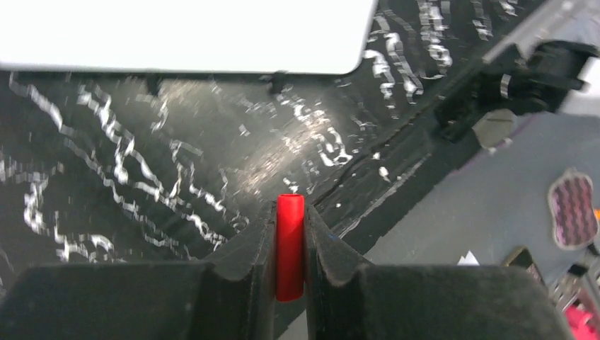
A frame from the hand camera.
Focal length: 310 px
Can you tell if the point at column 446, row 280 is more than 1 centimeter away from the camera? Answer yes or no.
yes
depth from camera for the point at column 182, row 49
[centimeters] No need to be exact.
It's roughly 34 centimeters from the lens.
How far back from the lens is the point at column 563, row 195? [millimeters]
About 594 millimeters from the camera.
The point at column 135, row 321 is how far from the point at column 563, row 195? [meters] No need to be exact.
I'd say 0.79 meters.
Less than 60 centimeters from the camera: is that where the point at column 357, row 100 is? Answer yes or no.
yes
